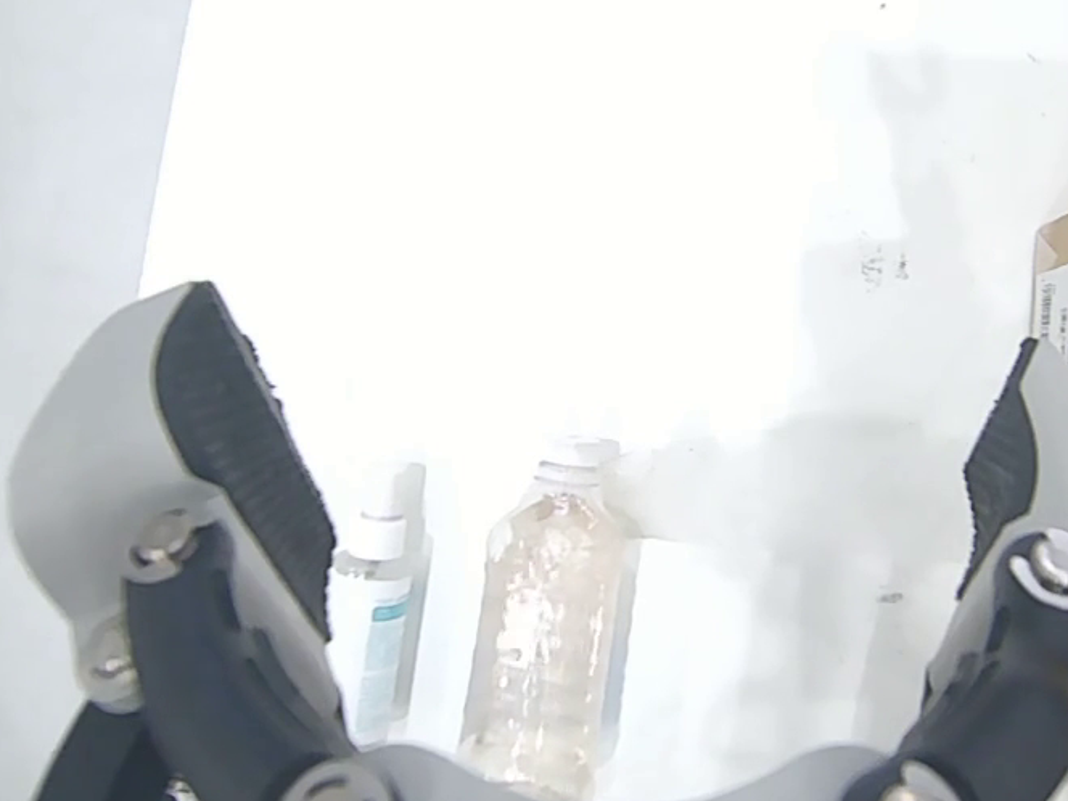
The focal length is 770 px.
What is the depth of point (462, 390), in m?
0.413
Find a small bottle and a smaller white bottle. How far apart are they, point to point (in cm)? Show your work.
Small bottle: pixel (554, 557), depth ≈ 37.6 cm
Smaller white bottle: pixel (369, 575), depth ≈ 37.8 cm
Gap in the image plane ≈ 9.3 cm
Depth gap = 37.8 - 37.6 = 0.2 cm
Straight-line distance = √(gap in the image plane² + depth gap²) = √(9.3² + 0.2²) = 9.3 cm
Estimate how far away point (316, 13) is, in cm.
43.9
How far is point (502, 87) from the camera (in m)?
0.425
